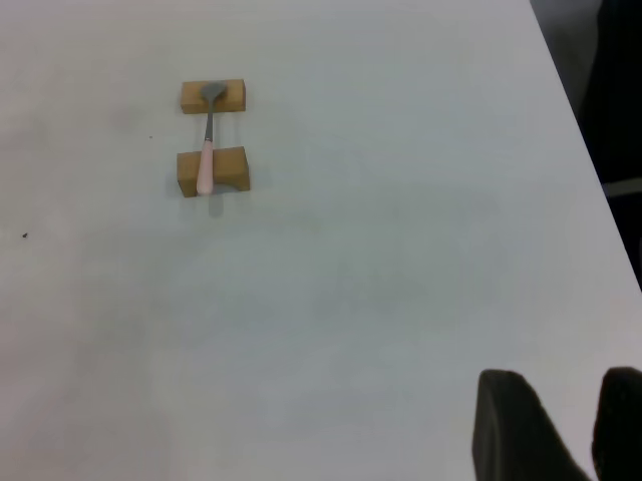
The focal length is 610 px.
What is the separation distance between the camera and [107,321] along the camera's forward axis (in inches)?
19.52

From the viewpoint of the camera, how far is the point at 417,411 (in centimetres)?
45.9

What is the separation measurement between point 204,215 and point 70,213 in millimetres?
118

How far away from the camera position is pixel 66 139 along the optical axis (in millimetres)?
585

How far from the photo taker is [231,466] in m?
0.441

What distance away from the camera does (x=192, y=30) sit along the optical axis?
0.654 m

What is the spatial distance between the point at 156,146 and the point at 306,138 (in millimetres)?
142

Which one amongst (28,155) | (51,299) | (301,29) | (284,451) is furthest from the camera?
(301,29)

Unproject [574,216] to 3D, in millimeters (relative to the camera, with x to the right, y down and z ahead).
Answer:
(226, -25, 539)

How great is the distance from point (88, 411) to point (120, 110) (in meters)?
0.293

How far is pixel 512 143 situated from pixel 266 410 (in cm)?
33.5

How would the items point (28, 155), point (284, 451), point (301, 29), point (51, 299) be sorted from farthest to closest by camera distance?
point (301, 29), point (28, 155), point (51, 299), point (284, 451)

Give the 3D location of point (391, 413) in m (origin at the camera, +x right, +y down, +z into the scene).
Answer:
(0.056, 0.126, 0.458)

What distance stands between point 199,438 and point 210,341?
0.075m

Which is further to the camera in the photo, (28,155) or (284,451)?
(28,155)

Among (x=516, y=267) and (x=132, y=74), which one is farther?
(x=132, y=74)

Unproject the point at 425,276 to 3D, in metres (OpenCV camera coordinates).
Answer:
(0.092, 0.025, 0.513)

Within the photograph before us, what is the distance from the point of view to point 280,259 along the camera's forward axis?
1.712 feet

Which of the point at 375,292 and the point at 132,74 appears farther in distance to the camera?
the point at 132,74

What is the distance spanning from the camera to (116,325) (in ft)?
1.621

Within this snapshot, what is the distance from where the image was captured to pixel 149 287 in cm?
51.0

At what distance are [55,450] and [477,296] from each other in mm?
344

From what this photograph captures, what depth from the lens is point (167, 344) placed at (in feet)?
1.594
